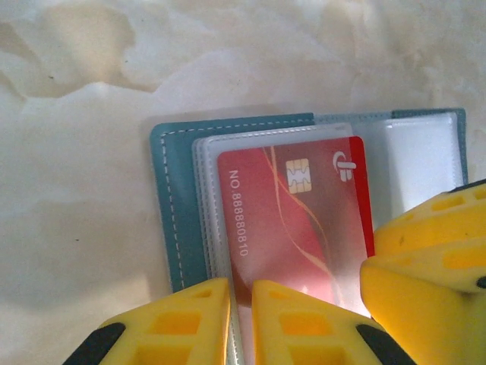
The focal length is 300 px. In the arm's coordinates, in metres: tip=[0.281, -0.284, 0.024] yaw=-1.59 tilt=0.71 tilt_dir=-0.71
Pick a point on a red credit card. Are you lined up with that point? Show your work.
Red credit card: at (296, 199)
Where the gripper would land, going straight down: (240, 294)
Error right in the picture ≈ 0.016 m
Error up in the picture ≈ 0.030 m
Picture right, in the arm's axes = (cos(yaw), sin(yaw)) = (cos(-1.59), sin(-1.59)) = (-0.019, -1.000)
Picture up, in the arm's axes = (-sin(yaw), cos(yaw)) = (1.000, -0.019)
Move = error right × picture right + error up × picture up = 0.016 × (-0.019, -1.000) + 0.030 × (1.000, -0.019) = (0.030, -0.017) m
Goal = tip + move = (0.281, -0.284) + (0.030, -0.017) = (0.311, -0.301) m
Length of the move = √(0.030² + (-0.017)²) = 0.034 m
Lined up (within 0.02 m)? 0.034 ≥ 0.02, so no
